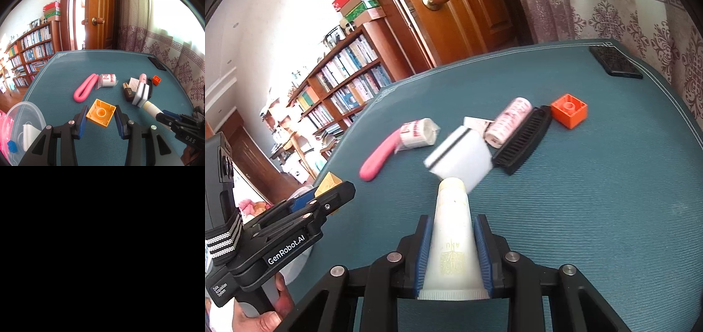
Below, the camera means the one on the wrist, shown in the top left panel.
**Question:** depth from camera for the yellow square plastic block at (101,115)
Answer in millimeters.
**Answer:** ~104 mm.

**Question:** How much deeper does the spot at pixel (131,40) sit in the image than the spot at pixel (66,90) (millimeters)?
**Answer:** ~296 mm.

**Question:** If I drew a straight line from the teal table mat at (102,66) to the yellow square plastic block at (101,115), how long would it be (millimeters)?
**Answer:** ~259 mm.

